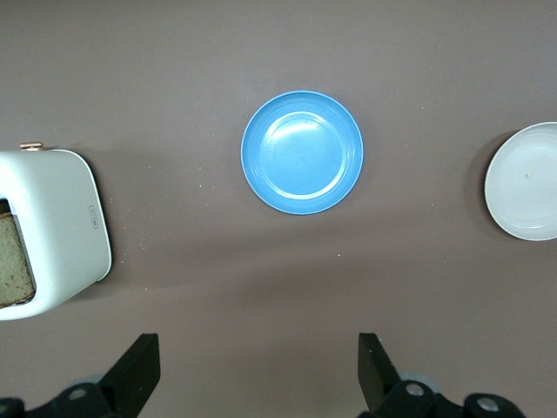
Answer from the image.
need distance the point at column 101, row 188 to the point at column 63, row 320
A) 368 millimetres B) 260 millimetres
Answer: B
From this vantage point, how far off is the point at column 101, row 188?
A) 151 millimetres B) 77 millimetres C) 294 millimetres D) 574 millimetres
Answer: D
What distance is the point at column 543, row 64 from the camera at?
A) 204 millimetres B) 545 millimetres C) 333 millimetres D) 124 millimetres
Answer: B
What's the range from the camera to the point at column 508, row 397?
A) 366 millimetres B) 646 millimetres C) 1141 millimetres D) 2015 millimetres
Answer: B
